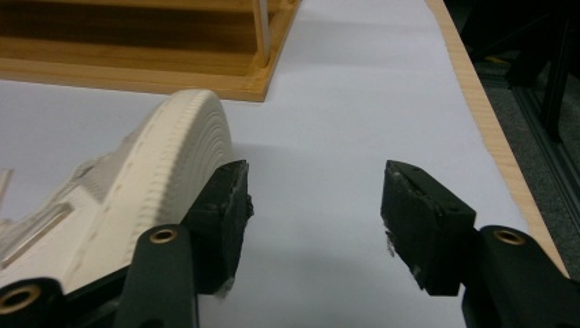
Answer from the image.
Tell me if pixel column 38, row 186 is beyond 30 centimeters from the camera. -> No.
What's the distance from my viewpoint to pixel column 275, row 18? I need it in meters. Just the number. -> 0.318
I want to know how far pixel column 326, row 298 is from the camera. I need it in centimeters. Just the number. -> 14.2
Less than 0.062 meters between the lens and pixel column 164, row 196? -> No.
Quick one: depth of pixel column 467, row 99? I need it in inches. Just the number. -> 9.8
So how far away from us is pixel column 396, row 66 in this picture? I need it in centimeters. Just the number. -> 26.9
